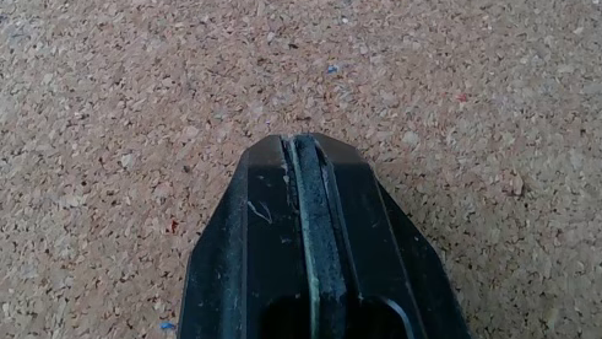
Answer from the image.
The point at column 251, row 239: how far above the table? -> 3.9 cm
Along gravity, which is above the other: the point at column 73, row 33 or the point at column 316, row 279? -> the point at column 316, row 279
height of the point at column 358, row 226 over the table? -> 3.8 cm
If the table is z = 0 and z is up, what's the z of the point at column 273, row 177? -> 3.3 cm
